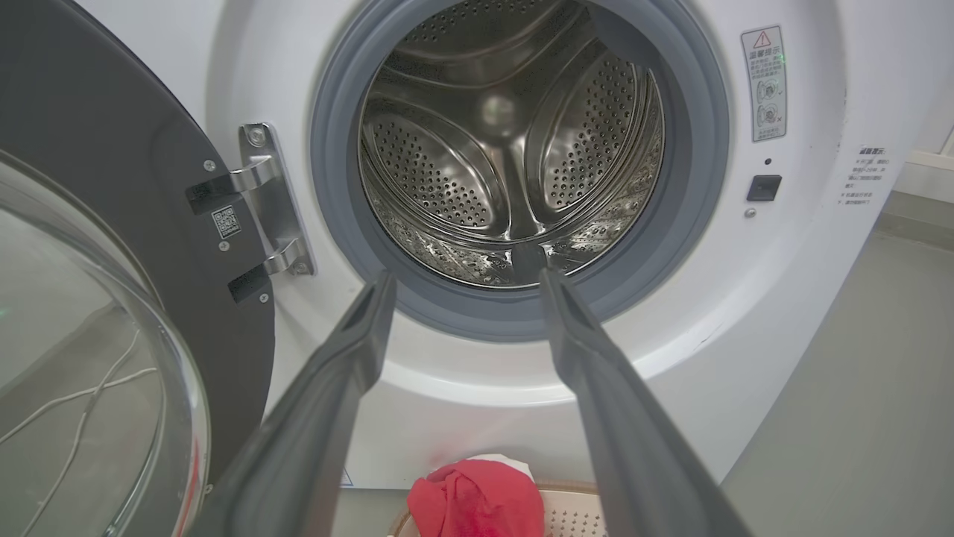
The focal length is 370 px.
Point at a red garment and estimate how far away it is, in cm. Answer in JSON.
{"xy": [475, 500], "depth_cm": 41.9}
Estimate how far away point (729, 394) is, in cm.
40.6
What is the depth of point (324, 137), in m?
0.292
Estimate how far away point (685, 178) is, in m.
0.304
